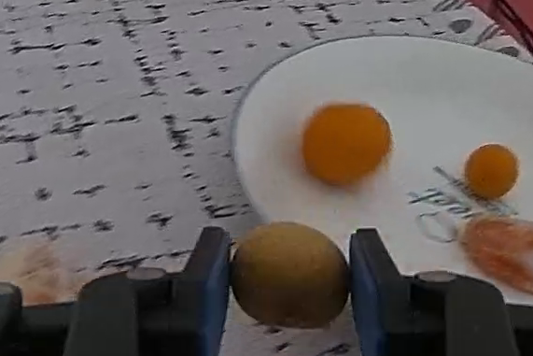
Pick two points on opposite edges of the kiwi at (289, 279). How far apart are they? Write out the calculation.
Actual span ≈ 2.1 cm
Opposite edges: (289, 222), (289, 327)
Span in pixels = 327 - 222 = 105 px
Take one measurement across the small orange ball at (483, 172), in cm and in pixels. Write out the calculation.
Actual span ≈ 2.6 cm
Opposite edges: (462, 172), (519, 172)
Span in pixels = 519 - 462 = 57 px
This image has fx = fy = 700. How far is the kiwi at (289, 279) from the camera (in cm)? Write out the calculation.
Distance from the camera = focal length · actual span / span in pixels = 700 · 2.1 / 105 = 14.0 cm
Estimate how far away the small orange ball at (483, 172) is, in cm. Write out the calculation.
Distance from the camera = focal length · actual span / span in pixels = 700 · 2.6 / 57 = 31.9 cm
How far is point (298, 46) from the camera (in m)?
0.411
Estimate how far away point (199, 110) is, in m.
0.338
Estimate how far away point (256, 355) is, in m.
0.224
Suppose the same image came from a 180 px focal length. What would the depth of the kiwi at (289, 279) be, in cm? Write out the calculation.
Distance from the camera = focal length · actual span / span in pixels = 180 · 2.1 / 105 = 3.6 cm
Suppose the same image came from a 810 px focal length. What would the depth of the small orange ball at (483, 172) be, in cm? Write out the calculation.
Distance from the camera = focal length · actual span / span in pixels = 810 · 2.6 / 57 = 36.9 cm
